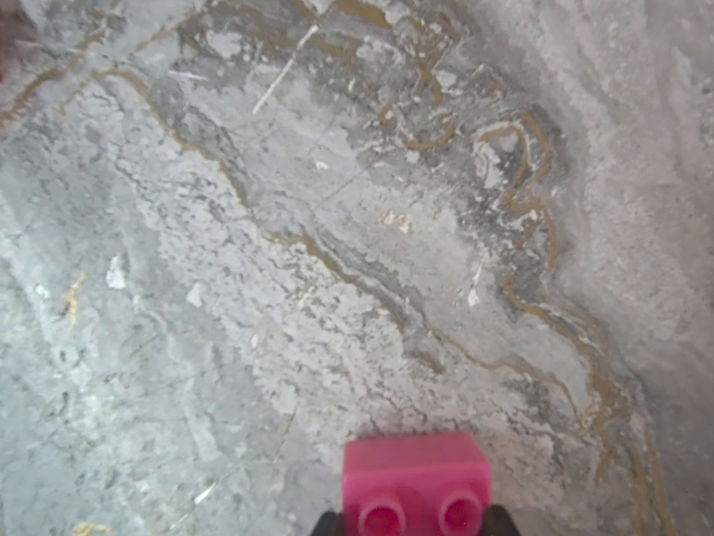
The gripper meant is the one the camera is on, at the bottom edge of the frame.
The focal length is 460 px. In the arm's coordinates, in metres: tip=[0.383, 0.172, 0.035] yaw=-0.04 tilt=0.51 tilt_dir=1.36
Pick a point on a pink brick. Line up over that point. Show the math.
Pink brick: pixel (414, 478)
Where the gripper would land: (419, 535)
Offset right in the picture: about -0.001 m
Offset up in the picture: about 0.012 m
Picture right, in the arm's axes = (cos(yaw), sin(yaw)) = (cos(-0.04), sin(-0.04)) = (0.999, -0.040)
Picture up, in the arm's axes = (-sin(yaw), cos(yaw)) = (0.040, 0.999)
Move = offset right * picture right + offset up * picture up = -0.001 * (0.999, -0.040) + 0.012 * (0.040, 0.999) = (-0.001, 0.012) m
Goal = tip + move = (0.383, 0.172) + (-0.001, 0.012) = (0.382, 0.184) m
Length of the move = sqrt((-0.001)^2 + 0.012^2) = 0.012 m
Lined up already (within 0.02 m)? 0.012 < 0.02, so yes
